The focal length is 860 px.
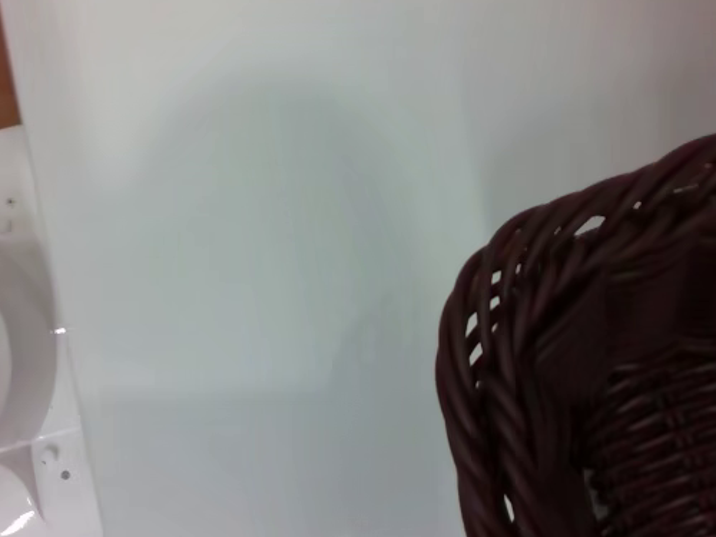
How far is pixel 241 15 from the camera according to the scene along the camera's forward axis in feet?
0.911

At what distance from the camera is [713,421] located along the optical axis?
25.1 cm

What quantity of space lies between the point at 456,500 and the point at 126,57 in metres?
0.174

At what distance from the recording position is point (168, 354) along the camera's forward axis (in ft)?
0.903

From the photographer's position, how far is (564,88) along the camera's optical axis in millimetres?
269

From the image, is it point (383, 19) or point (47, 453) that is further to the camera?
point (47, 453)

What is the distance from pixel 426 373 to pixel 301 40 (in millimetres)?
112

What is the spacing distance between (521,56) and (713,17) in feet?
0.190

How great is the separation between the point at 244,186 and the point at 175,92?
3.8 centimetres

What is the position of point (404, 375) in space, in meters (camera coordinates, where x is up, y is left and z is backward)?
(-0.033, -0.014, -0.269)

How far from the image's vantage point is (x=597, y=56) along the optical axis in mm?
269

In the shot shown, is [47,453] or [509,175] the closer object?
[509,175]

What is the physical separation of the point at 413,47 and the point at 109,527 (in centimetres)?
17.9

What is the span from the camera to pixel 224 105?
277 mm

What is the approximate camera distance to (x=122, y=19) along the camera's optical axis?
28.1 cm

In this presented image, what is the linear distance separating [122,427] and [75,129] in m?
0.097

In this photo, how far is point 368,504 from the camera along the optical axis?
269 millimetres

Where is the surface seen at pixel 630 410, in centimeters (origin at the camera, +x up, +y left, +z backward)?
(-4.1, -7.8, -25.3)

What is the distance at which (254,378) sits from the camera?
27.3 centimetres

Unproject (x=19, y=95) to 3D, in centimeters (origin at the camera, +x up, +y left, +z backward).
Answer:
(5.7, 11.0, -28.2)
